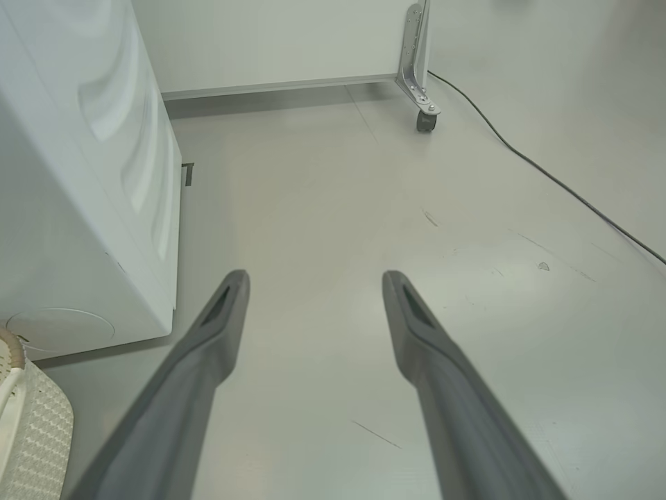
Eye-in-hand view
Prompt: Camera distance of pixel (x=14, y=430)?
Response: 24.1 cm.

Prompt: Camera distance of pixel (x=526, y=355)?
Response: 46.8 cm.

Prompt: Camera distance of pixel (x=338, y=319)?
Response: 49.3 cm.

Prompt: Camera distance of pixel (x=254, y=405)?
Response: 40.1 cm.

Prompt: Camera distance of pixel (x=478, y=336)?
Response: 48.4 cm.

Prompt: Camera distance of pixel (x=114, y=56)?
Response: 41.2 cm.

